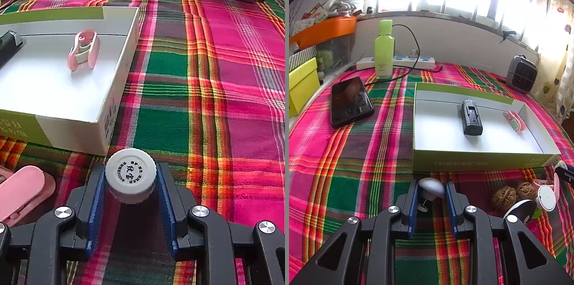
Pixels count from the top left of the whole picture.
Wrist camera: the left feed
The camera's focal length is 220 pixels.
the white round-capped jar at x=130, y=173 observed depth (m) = 0.11
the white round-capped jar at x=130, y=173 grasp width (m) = 0.03
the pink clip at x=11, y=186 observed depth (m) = 0.11
